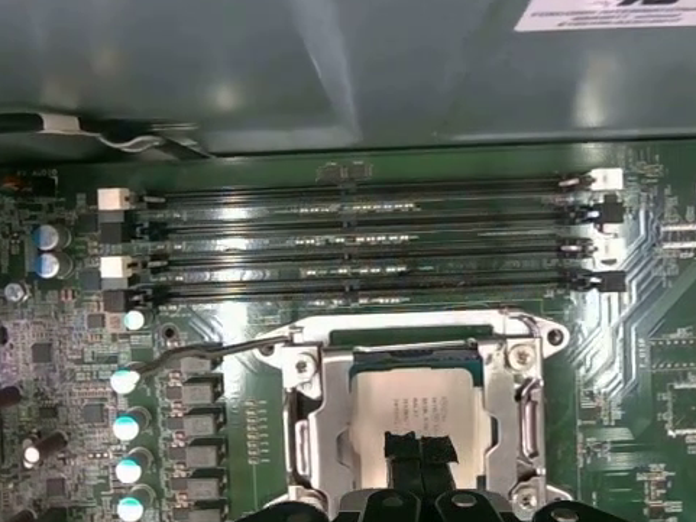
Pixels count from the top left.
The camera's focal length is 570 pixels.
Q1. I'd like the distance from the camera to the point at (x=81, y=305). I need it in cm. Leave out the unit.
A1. 19.7

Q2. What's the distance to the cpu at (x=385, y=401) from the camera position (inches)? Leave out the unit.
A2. 7.2

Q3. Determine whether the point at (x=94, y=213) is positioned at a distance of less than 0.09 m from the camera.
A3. Nope.

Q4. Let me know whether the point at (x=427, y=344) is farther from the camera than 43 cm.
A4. Nope.

